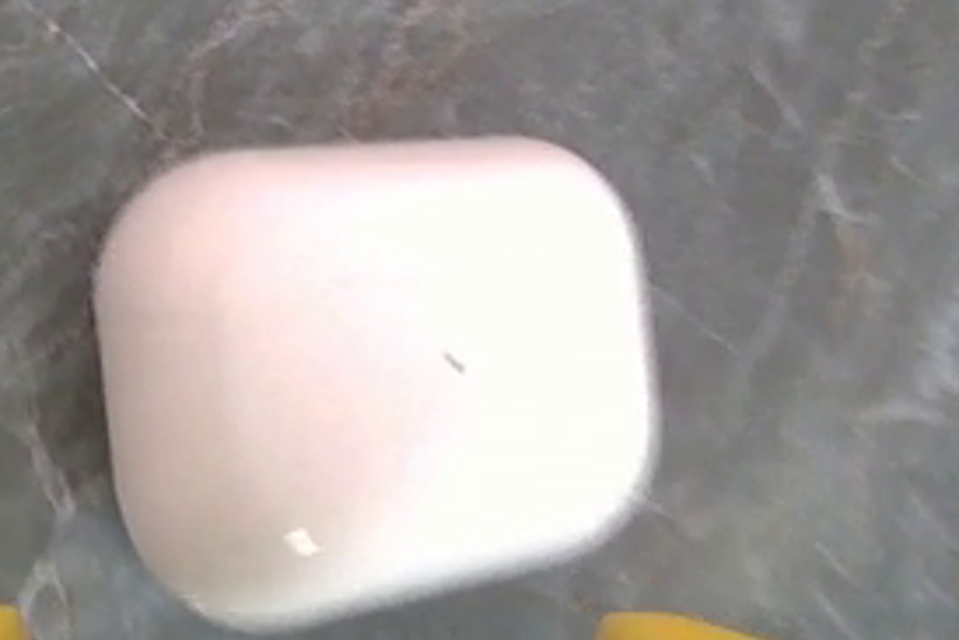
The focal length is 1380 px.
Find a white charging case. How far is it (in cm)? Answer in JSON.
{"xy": [372, 375], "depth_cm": 12.6}
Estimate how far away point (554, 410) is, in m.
0.14
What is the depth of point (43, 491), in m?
0.13
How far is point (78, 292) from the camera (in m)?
0.14
